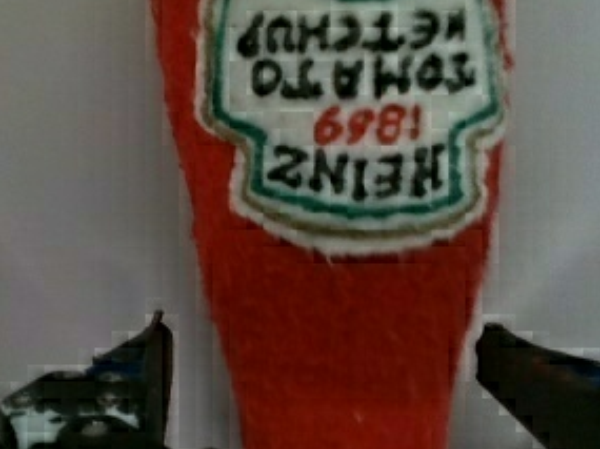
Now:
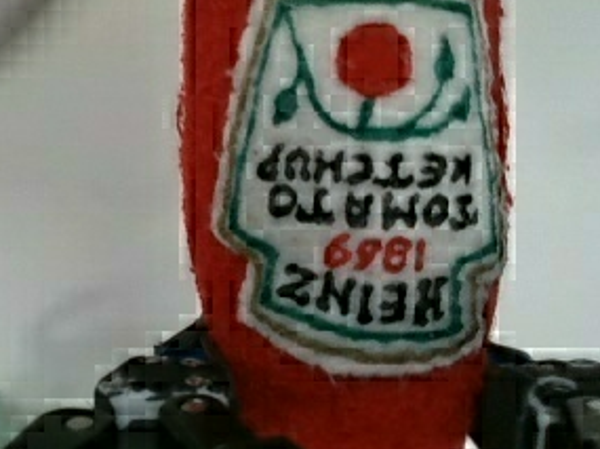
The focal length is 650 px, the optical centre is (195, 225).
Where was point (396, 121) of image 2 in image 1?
moved
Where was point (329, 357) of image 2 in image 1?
moved
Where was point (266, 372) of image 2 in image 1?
moved
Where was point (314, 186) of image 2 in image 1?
moved
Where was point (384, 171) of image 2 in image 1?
moved
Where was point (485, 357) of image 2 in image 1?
on the gripper
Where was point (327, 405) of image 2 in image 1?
moved
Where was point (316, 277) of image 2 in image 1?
moved
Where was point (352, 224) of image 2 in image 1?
moved
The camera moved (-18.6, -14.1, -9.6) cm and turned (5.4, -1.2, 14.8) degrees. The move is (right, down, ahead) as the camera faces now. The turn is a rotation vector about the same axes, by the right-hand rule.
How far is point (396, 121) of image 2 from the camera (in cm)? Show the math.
Same point in image 1: it moved, so can't triangulate
Depth by eye ≈ 11.1 cm
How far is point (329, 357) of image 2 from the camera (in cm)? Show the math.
Same point in image 1: it moved, so can't triangulate
Depth by eye ≈ 11.9 cm
